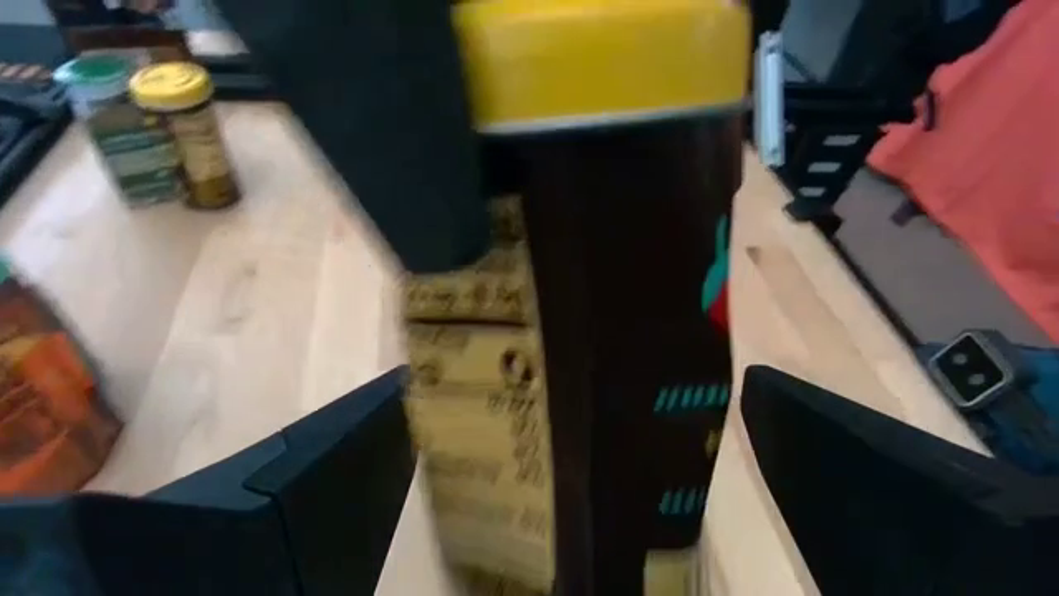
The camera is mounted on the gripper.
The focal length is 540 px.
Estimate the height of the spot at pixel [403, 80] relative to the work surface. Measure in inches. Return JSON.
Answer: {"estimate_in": 11.2}
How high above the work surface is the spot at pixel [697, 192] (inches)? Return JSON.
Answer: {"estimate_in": 10.8}
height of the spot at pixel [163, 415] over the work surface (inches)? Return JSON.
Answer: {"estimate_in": 0.0}
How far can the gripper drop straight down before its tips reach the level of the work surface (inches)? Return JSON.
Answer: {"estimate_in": 8.4}
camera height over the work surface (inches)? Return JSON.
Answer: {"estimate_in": 12.0}
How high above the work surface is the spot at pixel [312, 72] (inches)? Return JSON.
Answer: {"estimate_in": 11.1}
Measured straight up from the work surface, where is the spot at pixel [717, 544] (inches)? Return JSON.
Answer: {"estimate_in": 0.0}
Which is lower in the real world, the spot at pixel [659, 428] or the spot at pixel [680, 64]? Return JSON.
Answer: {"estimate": "spot at pixel [659, 428]"}
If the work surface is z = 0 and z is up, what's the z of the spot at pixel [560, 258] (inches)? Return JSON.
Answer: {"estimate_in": 10.6}
